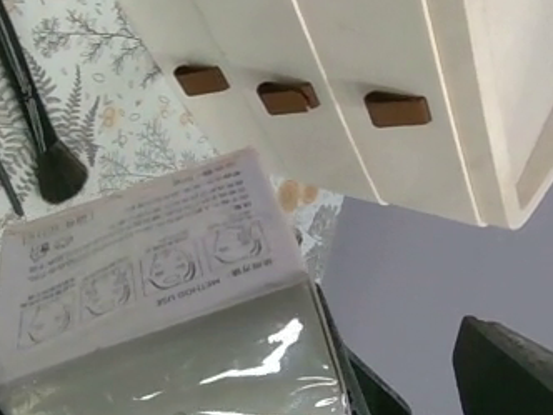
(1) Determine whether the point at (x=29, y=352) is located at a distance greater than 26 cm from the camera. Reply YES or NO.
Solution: NO
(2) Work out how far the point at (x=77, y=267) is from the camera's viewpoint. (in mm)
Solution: The point at (x=77, y=267) sits about 122 mm away.
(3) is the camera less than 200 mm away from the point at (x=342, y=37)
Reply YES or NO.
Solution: NO
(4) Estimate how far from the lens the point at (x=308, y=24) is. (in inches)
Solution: 16.1 in or so.
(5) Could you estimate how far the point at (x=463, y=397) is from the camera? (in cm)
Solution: It's roughly 13.9 cm from the lens.
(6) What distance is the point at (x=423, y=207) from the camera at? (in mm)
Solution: I'd estimate 517 mm.
